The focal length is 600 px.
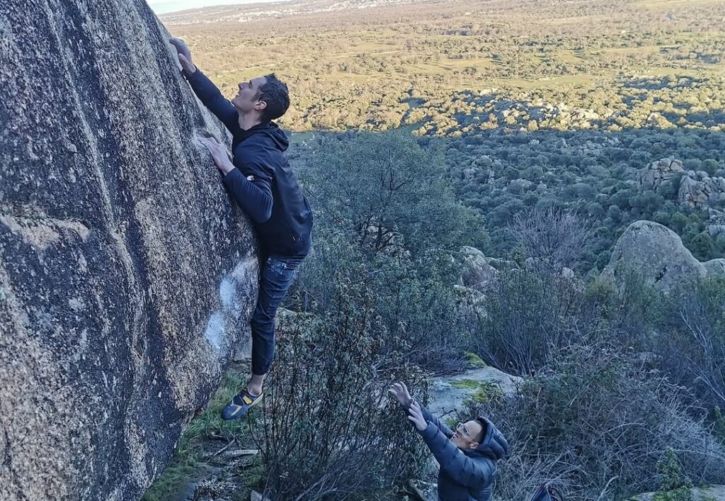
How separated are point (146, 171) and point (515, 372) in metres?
7.09

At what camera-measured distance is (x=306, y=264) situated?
9.55 meters

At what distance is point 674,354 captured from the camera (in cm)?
928

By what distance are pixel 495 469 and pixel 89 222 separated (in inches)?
105

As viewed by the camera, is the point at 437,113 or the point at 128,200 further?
the point at 437,113

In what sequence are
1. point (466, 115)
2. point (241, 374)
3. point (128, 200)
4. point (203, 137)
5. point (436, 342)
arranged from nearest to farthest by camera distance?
point (128, 200) < point (203, 137) < point (241, 374) < point (436, 342) < point (466, 115)

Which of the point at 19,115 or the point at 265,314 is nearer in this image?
the point at 19,115

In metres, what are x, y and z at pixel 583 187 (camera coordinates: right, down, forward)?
(9.59, -2.74, 26.19)

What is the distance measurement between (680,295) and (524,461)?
7.70 m

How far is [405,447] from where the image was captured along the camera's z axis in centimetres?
416

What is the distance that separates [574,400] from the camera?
5723 millimetres

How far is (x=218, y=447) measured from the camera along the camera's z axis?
14.6 feet

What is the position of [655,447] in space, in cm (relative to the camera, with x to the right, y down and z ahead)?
(285, 191, 584)

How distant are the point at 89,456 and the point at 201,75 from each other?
7.81ft

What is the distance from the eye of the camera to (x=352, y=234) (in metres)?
14.0

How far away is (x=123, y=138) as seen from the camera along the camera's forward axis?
281 centimetres

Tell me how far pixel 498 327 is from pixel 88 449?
7.52 m

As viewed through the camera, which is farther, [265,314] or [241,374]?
[241,374]

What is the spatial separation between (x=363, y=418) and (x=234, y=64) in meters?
65.0

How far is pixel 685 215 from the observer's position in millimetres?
21828

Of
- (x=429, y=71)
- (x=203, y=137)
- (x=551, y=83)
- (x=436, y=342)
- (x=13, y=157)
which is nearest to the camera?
(x=13, y=157)

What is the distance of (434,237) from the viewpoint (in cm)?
1541

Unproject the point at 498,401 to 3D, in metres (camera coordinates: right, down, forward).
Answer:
(1.36, 1.52, 6.06)
